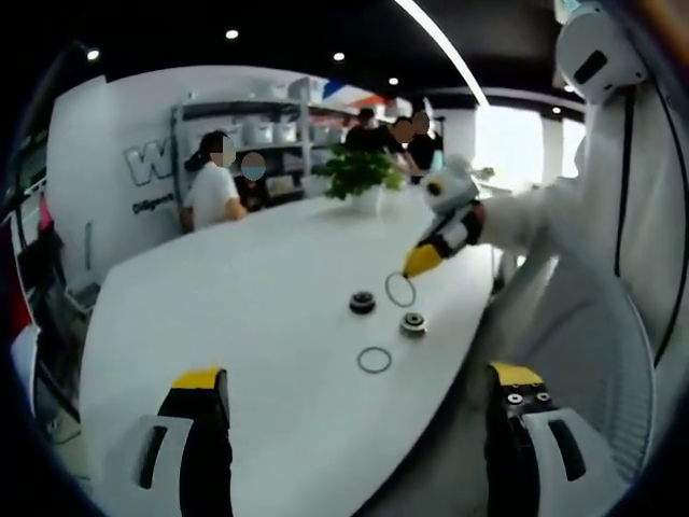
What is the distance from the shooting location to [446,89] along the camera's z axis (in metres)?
3.304

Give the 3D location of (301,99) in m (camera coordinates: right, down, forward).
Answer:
(-0.574, -1.885, 2.104)

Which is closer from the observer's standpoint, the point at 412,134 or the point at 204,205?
the point at 204,205

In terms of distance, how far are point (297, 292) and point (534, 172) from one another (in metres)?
5.170

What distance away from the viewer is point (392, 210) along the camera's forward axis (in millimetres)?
1030

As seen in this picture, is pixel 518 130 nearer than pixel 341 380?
No

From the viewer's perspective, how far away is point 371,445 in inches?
6.84

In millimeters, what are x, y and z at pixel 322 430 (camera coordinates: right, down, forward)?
(-31, 175, 192)

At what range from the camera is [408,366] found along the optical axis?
267mm

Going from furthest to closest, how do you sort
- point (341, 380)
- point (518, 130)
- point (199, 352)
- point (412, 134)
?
point (518, 130)
point (412, 134)
point (199, 352)
point (341, 380)

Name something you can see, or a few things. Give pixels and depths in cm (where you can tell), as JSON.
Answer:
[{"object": "flat ring", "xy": [376, 361]}, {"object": "raised ring", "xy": [399, 291]}, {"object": "white desk", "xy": [214, 312], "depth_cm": 37.5}]

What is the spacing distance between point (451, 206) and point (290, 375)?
318mm

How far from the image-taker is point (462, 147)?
166.68 inches

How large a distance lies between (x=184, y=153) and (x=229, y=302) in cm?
187.8

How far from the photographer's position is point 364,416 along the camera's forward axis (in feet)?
0.678

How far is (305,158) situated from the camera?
2407 mm

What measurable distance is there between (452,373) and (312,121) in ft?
11.260

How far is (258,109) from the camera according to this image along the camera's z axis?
80.51 inches
